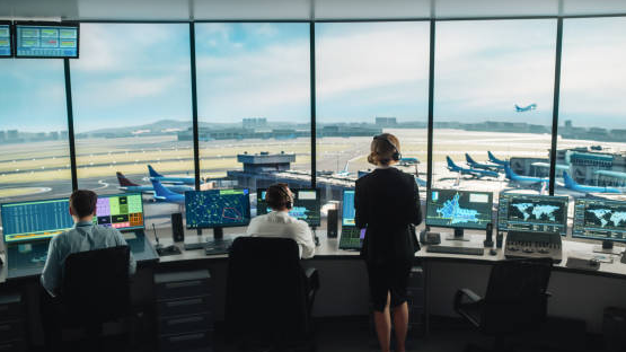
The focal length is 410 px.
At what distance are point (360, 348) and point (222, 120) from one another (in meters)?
2.68

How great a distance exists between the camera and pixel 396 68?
416cm

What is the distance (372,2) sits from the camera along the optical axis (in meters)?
3.21

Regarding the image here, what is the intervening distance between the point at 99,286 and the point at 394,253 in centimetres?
185

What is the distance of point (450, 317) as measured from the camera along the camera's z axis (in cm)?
384

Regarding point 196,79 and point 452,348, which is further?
point 196,79

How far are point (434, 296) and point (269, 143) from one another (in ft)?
10.7

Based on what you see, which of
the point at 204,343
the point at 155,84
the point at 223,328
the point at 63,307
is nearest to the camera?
the point at 63,307

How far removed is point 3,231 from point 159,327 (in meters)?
1.42

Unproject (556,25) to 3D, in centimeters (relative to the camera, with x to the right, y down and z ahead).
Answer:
(217, -134, 364)

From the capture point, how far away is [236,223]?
3.64 m

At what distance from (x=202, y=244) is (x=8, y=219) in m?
1.45

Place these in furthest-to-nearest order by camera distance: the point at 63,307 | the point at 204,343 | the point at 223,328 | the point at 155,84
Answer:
the point at 155,84, the point at 223,328, the point at 204,343, the point at 63,307

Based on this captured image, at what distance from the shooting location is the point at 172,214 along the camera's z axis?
11.7 feet

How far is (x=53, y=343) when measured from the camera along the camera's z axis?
335 cm

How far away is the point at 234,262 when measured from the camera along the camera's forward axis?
8.19ft

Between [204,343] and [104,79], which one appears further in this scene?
[104,79]

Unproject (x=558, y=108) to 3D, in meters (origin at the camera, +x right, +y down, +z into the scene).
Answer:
(2.19, -0.60, 3.61)

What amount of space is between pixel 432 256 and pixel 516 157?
20163 mm

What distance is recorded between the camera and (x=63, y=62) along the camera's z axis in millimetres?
3702

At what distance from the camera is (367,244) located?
2.76 meters

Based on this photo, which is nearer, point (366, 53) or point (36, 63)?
point (36, 63)

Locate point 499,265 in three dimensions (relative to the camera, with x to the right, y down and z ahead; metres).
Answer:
(1.16, 0.56, 2.52)
